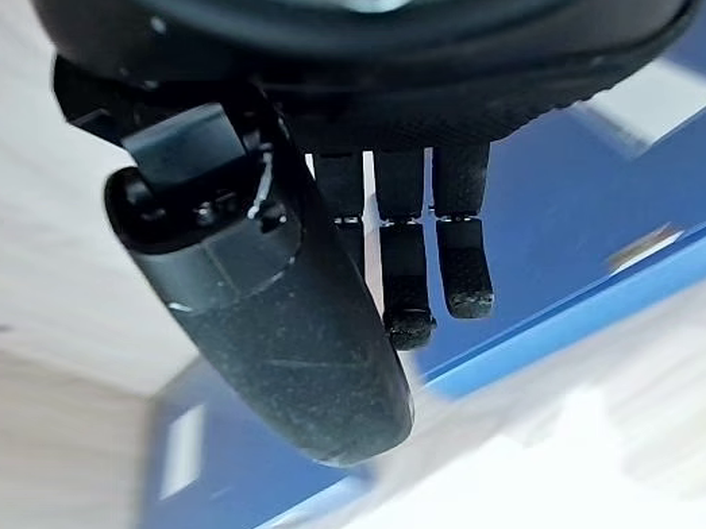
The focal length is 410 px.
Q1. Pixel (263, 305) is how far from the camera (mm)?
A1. roughly 61 millimeters

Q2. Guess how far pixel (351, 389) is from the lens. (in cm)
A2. roughly 7.8 centimeters

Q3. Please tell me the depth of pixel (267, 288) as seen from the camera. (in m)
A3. roughly 0.060 meters

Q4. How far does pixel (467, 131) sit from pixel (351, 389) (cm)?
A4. roughly 5.3 centimeters

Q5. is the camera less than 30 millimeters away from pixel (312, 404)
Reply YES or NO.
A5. NO

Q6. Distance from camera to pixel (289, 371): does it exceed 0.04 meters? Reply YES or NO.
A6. YES

